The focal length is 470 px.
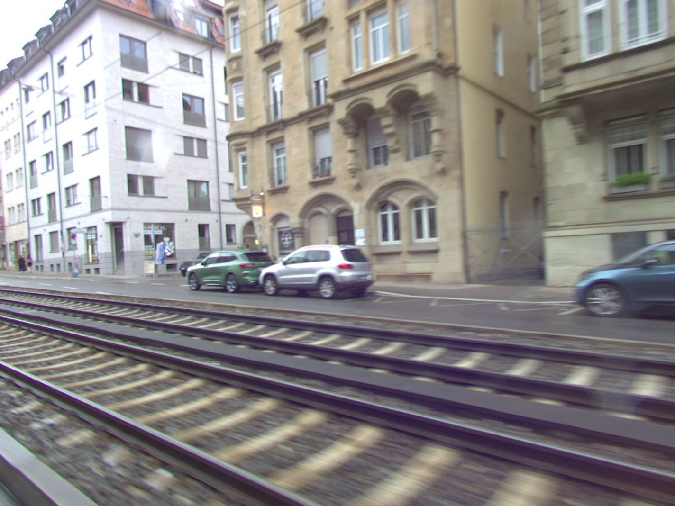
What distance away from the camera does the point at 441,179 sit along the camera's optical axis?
1717 cm

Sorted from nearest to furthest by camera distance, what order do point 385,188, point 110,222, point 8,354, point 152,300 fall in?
point 8,354 < point 152,300 < point 385,188 < point 110,222

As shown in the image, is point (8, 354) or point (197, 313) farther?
point (197, 313)

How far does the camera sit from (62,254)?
40.4 meters

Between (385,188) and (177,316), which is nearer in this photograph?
(177,316)

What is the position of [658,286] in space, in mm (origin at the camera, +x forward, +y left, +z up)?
(9186, -6190, -639)

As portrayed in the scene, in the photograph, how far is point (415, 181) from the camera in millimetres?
17863

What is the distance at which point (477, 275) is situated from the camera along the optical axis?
17.5 m

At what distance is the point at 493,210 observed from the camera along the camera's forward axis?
62.3 ft

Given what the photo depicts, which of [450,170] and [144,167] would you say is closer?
[450,170]

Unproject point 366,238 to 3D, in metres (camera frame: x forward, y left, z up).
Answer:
(19.52, -1.21, 0.61)

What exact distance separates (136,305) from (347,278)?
6.44 m

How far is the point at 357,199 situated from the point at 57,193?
3336 centimetres

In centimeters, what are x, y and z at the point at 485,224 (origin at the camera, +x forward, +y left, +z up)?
(1840, -574, 108)

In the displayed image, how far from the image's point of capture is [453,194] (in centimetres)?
1687

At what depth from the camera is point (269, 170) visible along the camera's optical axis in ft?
76.6

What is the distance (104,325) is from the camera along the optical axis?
1068 cm

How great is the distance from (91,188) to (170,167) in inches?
245

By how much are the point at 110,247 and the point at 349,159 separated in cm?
2369

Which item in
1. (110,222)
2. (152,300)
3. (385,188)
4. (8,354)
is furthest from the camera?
(110,222)

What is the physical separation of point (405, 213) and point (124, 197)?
25.2 metres

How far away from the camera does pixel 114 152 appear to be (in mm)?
34826

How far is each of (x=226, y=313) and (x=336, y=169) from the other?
10.6 meters
